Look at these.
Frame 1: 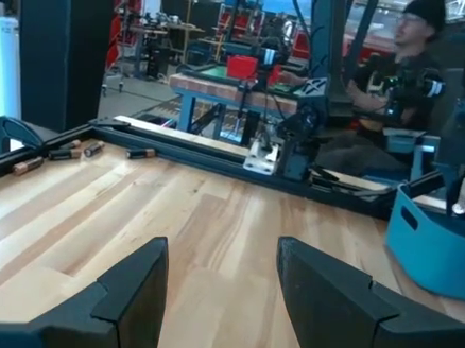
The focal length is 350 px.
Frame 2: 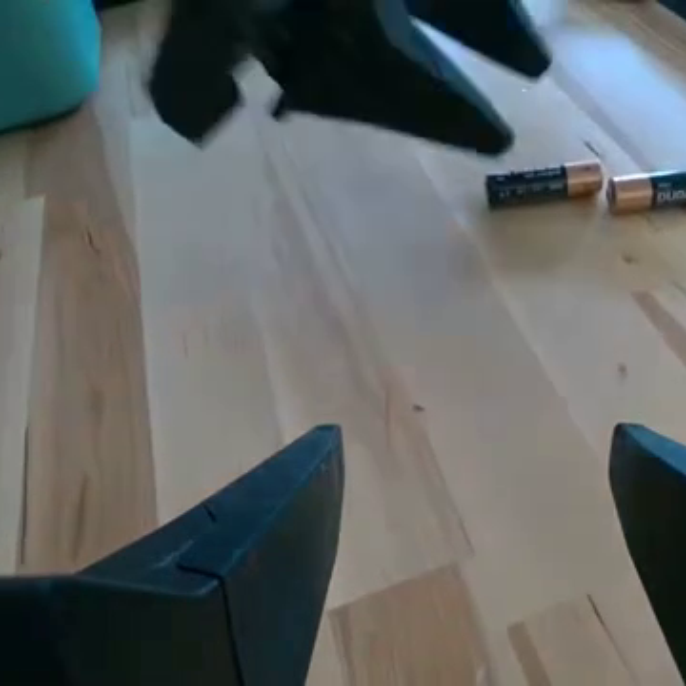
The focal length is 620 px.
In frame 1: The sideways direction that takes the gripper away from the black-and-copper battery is right.
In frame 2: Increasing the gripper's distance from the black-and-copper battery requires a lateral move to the left.
